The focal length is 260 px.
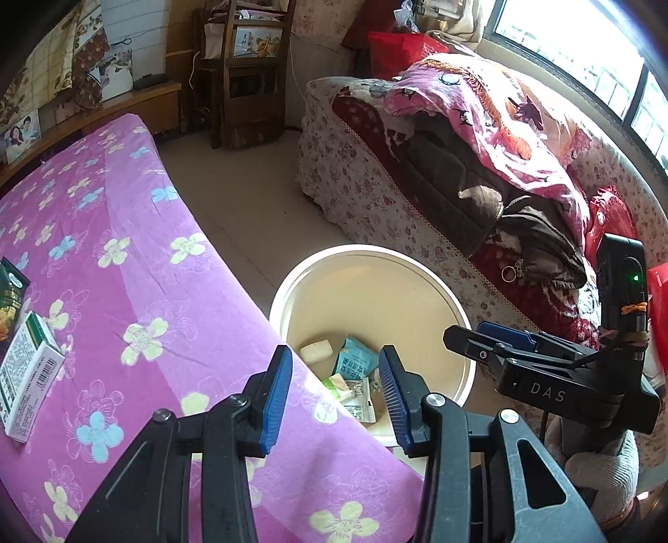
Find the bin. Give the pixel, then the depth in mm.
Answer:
(459, 317), 330 mm

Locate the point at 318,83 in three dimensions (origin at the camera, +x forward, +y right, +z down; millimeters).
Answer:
(605, -46, -624)

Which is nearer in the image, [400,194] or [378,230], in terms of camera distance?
[400,194]

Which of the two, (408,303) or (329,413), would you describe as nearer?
(329,413)

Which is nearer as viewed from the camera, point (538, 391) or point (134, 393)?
point (538, 391)

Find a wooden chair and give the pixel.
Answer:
[246, 70]

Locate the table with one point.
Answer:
[125,267]

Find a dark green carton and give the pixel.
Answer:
(10, 292)

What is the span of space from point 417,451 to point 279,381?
58 mm

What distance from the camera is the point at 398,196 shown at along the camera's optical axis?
59.1 centimetres

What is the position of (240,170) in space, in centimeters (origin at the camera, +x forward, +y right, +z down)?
(104.4, -43.0, -54.0)

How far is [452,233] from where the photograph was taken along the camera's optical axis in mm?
496

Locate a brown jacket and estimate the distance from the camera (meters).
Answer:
(479, 196), 0.441 meters

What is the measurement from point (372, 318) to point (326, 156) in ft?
1.832

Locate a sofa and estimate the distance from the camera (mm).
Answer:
(375, 196), 662 mm

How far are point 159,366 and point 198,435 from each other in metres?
0.104

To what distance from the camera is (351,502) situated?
0.114 metres

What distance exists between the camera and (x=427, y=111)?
0.417 m

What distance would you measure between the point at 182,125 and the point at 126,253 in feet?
5.161

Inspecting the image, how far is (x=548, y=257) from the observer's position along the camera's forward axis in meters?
0.392

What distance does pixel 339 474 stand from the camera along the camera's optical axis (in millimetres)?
125

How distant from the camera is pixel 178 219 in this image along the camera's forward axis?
0.216m

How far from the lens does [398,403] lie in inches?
3.28
